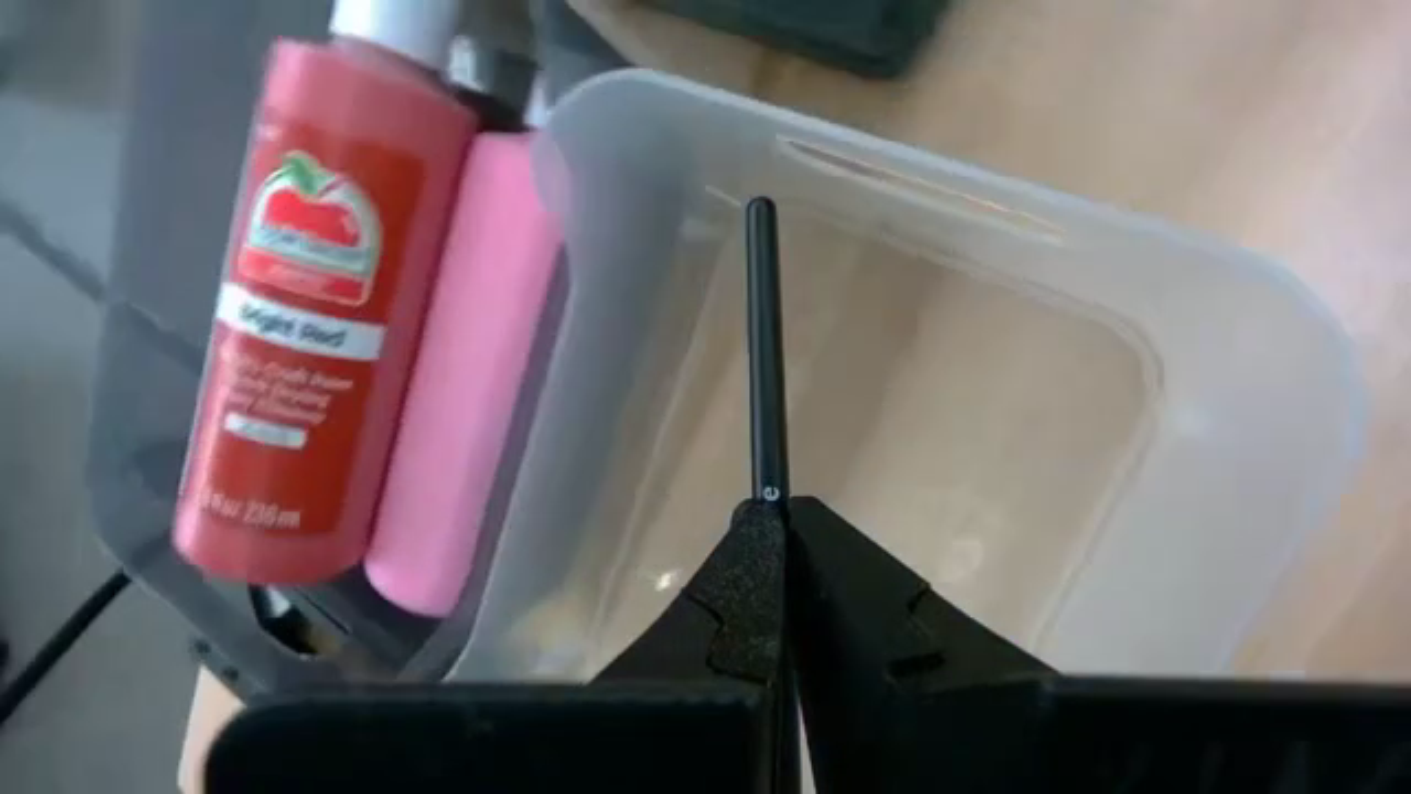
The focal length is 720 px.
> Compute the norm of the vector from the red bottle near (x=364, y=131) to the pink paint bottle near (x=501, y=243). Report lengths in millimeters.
about 39 millimeters
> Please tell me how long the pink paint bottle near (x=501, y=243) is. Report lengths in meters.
about 0.131 meters
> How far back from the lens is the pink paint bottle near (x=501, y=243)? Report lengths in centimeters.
about 17.8 centimeters
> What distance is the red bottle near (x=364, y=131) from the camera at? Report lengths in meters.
about 0.164 meters
